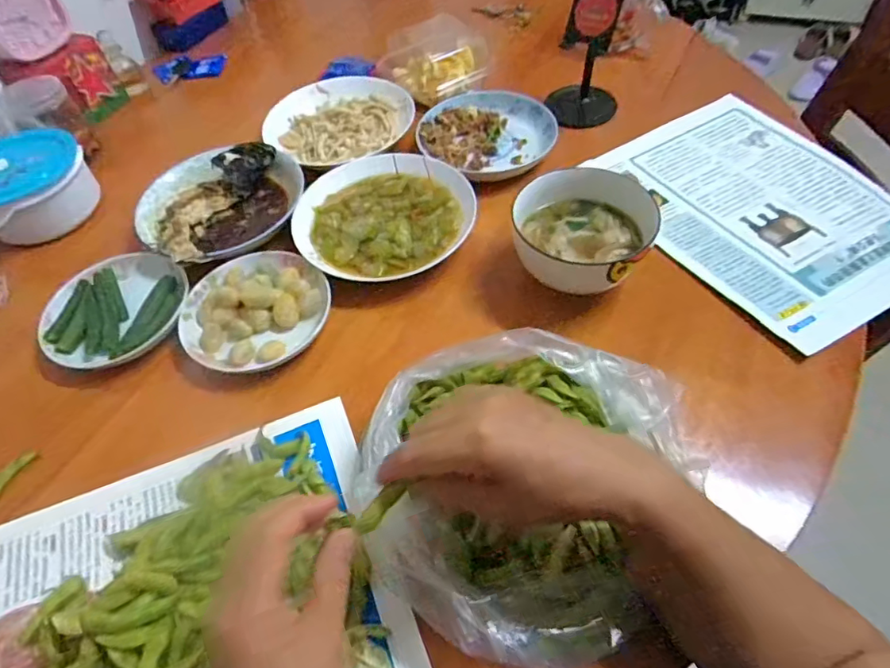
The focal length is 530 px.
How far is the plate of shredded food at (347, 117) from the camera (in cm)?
72.7
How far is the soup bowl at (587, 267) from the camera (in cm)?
53.1
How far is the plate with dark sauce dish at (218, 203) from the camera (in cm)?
64.4
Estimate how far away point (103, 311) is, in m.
0.557
